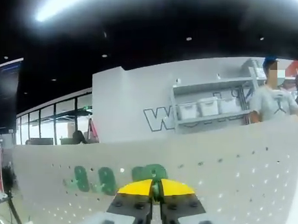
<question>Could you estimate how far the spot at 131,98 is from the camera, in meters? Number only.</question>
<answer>2.880</answer>
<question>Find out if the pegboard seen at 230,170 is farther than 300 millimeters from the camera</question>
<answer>no</answer>
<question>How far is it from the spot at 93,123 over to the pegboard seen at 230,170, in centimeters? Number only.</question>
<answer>284.5</answer>
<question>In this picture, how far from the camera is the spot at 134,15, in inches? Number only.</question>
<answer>63.8</answer>
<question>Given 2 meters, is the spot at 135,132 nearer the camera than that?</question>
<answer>no</answer>
